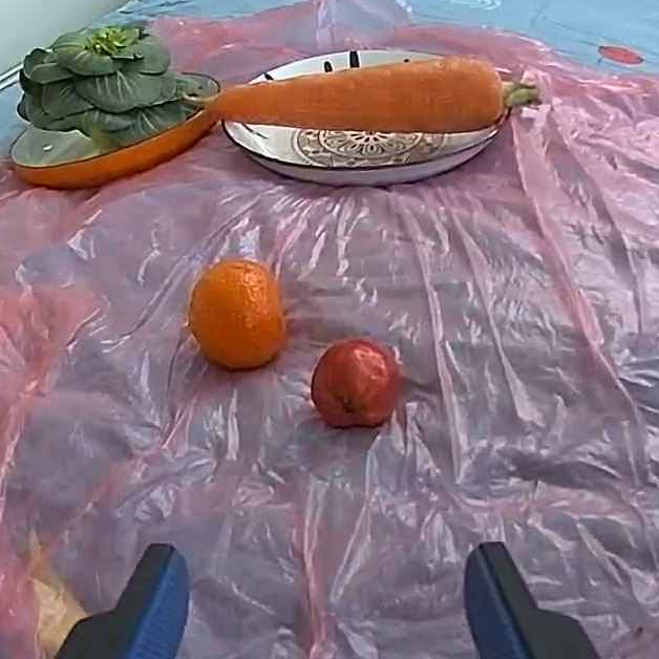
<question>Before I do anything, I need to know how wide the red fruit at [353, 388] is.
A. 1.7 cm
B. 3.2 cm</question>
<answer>B. 3.2 cm</answer>
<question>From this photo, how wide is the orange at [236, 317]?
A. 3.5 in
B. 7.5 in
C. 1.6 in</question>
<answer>C. 1.6 in</answer>
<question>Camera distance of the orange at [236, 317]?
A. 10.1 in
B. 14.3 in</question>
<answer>A. 10.1 in</answer>
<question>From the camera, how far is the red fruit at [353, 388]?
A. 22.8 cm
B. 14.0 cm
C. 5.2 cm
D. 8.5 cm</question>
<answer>A. 22.8 cm</answer>
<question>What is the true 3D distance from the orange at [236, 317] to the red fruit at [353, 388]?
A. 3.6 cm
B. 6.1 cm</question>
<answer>B. 6.1 cm</answer>
